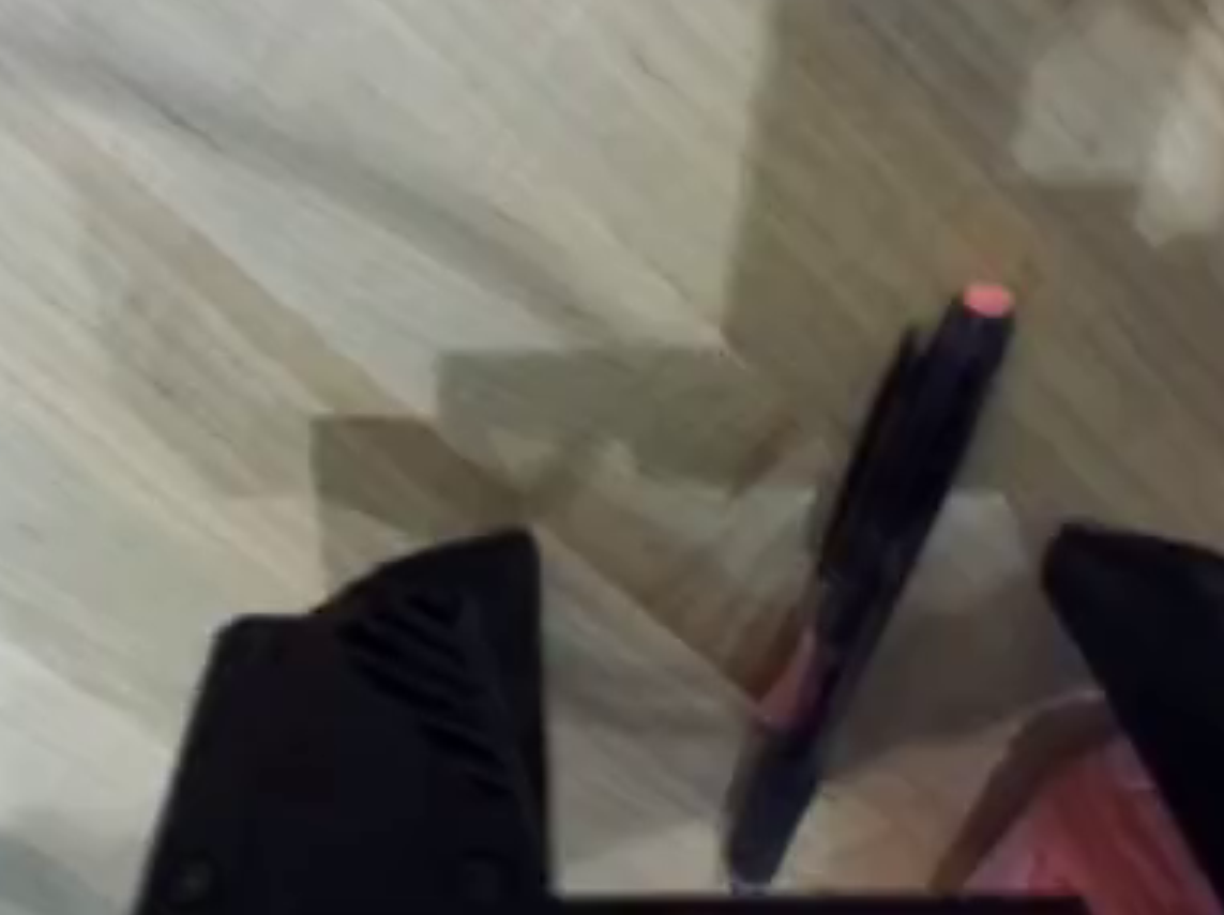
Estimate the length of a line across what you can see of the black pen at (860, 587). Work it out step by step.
Physical size ≈ 1.5 cm
Edge pixels: (813, 568), (896, 602)
Apparent size = √((896 − 813)² + (602 − 568)²) = 90 px
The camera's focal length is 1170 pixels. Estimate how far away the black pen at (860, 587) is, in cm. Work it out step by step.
Depth = focal length × physical size ÷ apparent size = 1170 × 1.5 ÷ 90 = 19.5 cm
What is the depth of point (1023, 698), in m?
0.226
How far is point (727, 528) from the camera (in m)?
0.207
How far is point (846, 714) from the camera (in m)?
0.227
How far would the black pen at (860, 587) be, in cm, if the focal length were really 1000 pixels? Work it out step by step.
Depth = focal length × physical size ÷ apparent size = 1000 × 1.5 ÷ 90 = 16.7 cm
